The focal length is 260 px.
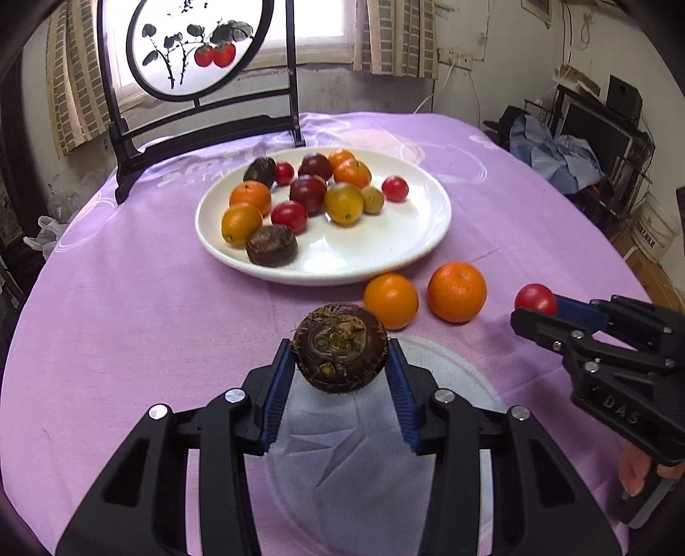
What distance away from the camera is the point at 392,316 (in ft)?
0.548

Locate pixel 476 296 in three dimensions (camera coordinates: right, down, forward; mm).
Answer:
(97, 10, 168)

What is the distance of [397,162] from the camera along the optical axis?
1.019 feet

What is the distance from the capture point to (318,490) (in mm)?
113

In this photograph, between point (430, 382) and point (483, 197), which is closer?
point (430, 382)

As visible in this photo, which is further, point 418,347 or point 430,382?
point 418,347

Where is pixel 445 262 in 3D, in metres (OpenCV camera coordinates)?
(0.100, -0.018, 0.231)

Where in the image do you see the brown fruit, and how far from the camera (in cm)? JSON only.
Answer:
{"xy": [339, 345], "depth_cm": 10.9}

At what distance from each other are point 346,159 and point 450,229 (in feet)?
0.502

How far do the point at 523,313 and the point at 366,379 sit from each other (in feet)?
0.333

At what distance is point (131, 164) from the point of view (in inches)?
13.96

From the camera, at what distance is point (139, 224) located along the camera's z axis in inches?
10.63

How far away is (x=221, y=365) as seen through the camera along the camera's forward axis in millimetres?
164

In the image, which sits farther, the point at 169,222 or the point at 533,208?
the point at 533,208

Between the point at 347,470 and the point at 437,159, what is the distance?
0.420 metres

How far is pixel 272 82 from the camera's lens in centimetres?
79.1

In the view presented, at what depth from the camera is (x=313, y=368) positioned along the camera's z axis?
107 mm

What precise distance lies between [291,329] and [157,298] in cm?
13.5
